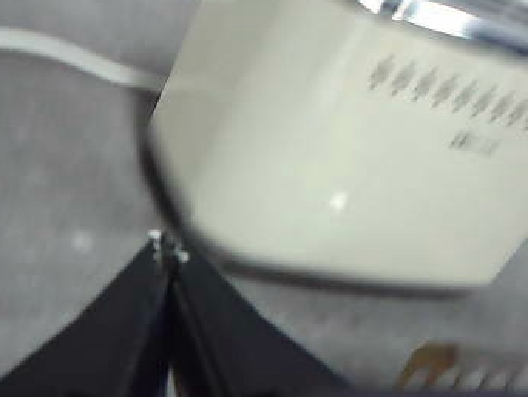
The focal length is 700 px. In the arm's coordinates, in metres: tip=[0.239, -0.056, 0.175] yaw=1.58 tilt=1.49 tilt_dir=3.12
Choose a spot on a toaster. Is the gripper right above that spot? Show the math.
Toaster: pixel (389, 145)
Going straight down, the gripper lands: below the image
Gap right in the image: about 0.137 m
Gap up in the image: about 0.210 m
Image right, in the arm's axes = (cos(yaw), sin(yaw)) = (cos(1.58), sin(1.58)) = (-0.009, 1.000)
Image up, in the arm's axes = (-sin(yaw), cos(yaw)) = (-1.000, -0.009)
Move = gap right * image right + gap up * image up = 0.137 * (-0.009, 1.000) + 0.210 * (-1.000, -0.009) = (-0.211, 0.135) m
New position = tip + move = (0.239, -0.056) + (-0.211, 0.135) = (0.028, 0.079) m
Length of the move = sqrt((-0.211)^2 + 0.135^2) = 0.250 m
Lined up (within 0.02 m)? 0.250 >= 0.02, so no
